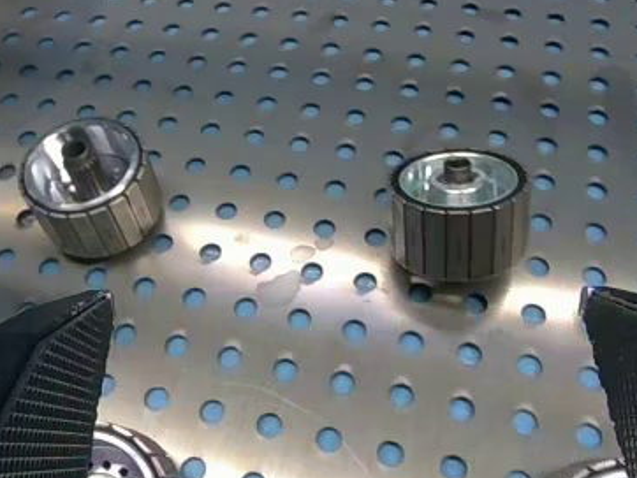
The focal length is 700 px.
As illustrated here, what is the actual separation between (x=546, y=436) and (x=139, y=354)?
113 mm

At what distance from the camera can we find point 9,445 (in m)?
0.07

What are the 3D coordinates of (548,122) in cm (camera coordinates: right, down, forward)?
(8.1, -4.1, 25.1)

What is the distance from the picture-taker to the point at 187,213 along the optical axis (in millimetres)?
227

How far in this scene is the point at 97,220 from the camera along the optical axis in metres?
0.20

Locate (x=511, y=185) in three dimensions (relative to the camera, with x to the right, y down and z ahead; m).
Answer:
(0.053, -0.015, 0.197)

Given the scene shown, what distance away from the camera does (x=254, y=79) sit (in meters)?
0.26

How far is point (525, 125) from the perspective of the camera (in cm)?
25.0

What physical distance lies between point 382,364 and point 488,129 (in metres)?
0.10

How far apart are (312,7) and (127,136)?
0.371 ft

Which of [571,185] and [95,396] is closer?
[95,396]

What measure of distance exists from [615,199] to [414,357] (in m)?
0.09

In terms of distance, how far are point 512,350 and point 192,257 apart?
0.326ft

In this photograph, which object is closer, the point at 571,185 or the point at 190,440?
the point at 190,440

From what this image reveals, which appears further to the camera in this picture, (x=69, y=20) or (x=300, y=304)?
(x=69, y=20)

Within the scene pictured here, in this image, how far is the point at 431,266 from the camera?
0.20 m

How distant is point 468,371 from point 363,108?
105 mm

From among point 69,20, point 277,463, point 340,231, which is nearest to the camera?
point 277,463

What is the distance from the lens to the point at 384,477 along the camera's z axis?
18.1cm

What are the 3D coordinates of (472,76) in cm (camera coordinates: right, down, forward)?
(5.7, -6.1, 26.4)

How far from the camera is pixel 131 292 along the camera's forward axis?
0.21 m

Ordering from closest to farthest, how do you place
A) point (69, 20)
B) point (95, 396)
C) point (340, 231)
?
point (95, 396)
point (340, 231)
point (69, 20)

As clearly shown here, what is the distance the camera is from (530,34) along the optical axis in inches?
10.91
